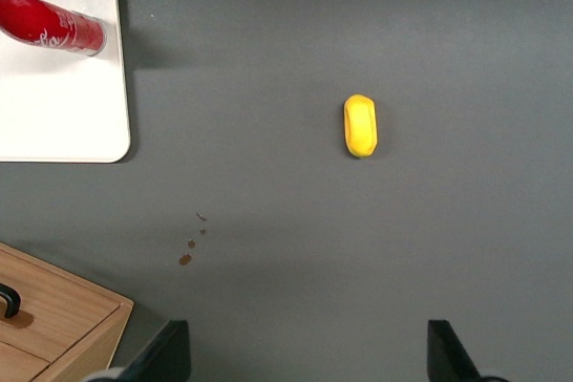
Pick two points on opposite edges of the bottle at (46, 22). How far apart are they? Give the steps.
Actual size ≈ 4.9 cm
Endpoints: (41, 47), (50, 3)
Apparent size = √((50 - 41)² + (47 - 3)²) = 45 px
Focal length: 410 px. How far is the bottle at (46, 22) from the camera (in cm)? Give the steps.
Distance from the camera = focal length · actual size / apparent size = 410 · 4.9 / 45 = 44.6 cm
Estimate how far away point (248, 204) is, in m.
0.599
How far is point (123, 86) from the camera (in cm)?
56.3
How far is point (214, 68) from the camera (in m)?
0.559
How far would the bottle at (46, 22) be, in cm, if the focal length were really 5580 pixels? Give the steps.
Distance from the camera = focal length · actual size / apparent size = 5580 · 4.9 / 45 = 607.6 cm
